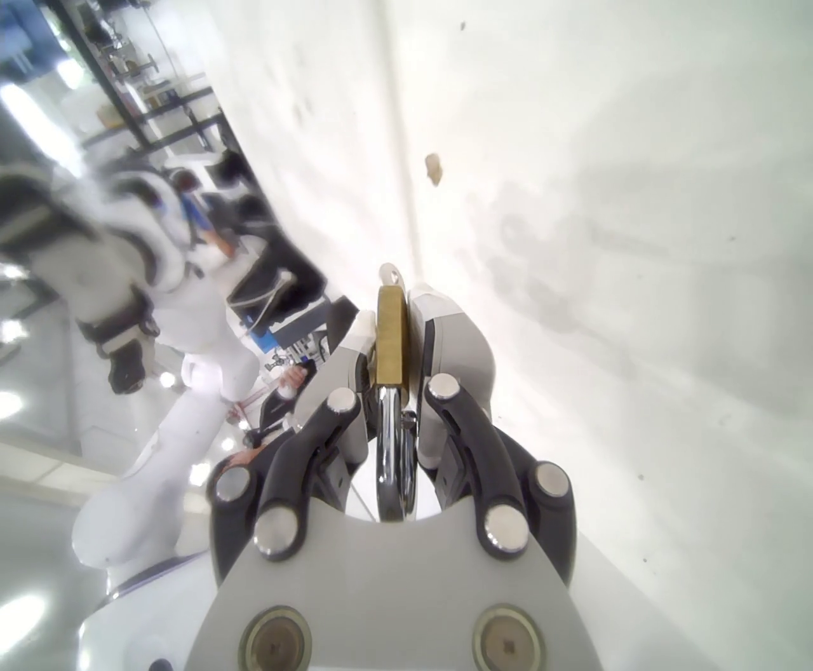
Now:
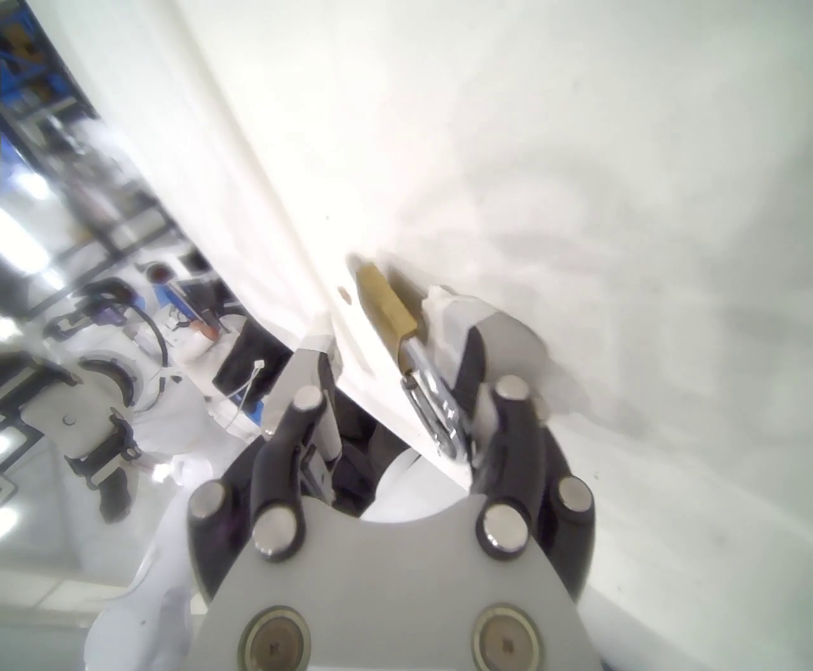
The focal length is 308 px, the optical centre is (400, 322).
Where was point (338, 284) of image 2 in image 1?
[430, 154]
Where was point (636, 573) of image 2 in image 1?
[687, 546]
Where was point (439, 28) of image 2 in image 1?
out of view
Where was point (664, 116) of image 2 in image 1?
out of view
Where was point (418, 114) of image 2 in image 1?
out of view
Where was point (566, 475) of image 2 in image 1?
on the gripper
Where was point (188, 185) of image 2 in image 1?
[251, 32]
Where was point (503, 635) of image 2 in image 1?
on the gripper
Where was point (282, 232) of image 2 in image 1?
[373, 77]
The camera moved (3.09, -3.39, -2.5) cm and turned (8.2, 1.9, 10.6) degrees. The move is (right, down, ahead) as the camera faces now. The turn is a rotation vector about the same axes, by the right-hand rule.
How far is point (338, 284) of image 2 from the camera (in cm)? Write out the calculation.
Same point in image 1: (430, 154)
Lens distortion: small
With the camera's turn undone = (430, 154) rotated by (-8.2, -1.9, -10.6) degrees = (393, 206)
Disparity in y = 206 − 284 = -78 px
Pixels from centre = 206 − 322 = -116 px
Depth = (focal length × move down − pixels from centre × move ahead) ÷ disparity = (308 × (-3.39) − (-116) × (-2.5)) ÷ (-78) = (-1044.12 − 290) ÷ (-78) = -1334.12 ÷ (-78) = 17.1 cm
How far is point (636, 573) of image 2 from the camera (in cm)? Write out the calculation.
Same point in image 1: (687, 546)
Lens distortion: too large to triangulate
Depth by eye ≈ 15.5 cm
